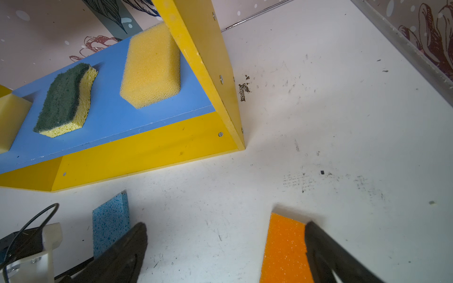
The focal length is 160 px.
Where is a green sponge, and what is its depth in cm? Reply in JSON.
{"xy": [63, 113], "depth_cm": 22.5}
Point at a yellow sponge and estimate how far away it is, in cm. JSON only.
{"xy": [151, 80], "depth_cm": 18.5}
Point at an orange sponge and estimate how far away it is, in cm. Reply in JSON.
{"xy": [285, 266], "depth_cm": 20.5}
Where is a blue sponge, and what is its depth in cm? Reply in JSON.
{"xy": [111, 215], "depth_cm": 31.8}
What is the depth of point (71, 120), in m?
0.224
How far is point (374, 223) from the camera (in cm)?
21.0
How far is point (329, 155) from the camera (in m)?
0.256
